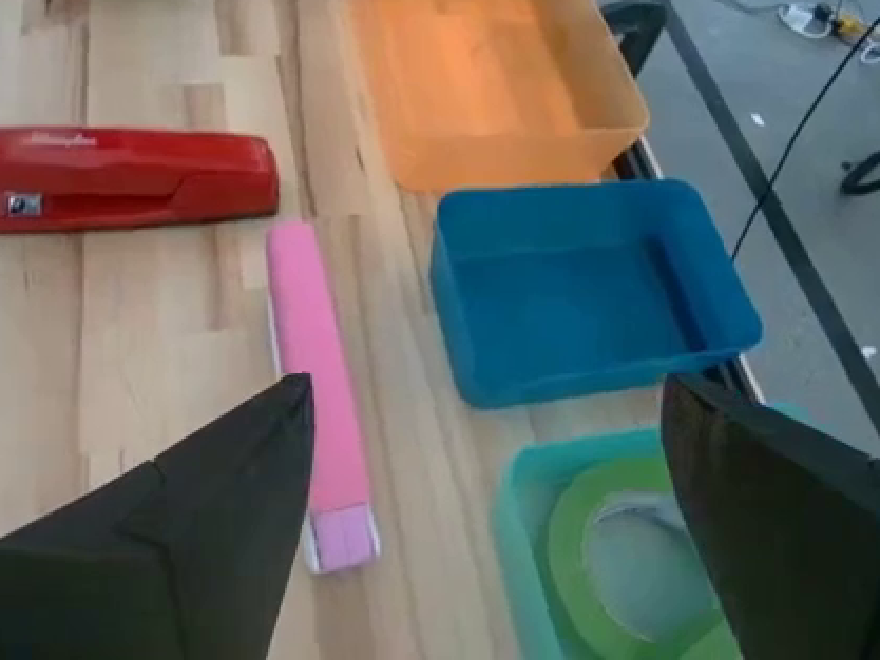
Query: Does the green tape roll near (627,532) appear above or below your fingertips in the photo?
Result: below
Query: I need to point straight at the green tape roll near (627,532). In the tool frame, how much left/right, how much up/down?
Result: right by 10.3 cm; down by 21.9 cm
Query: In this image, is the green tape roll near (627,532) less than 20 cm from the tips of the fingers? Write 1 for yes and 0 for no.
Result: 0
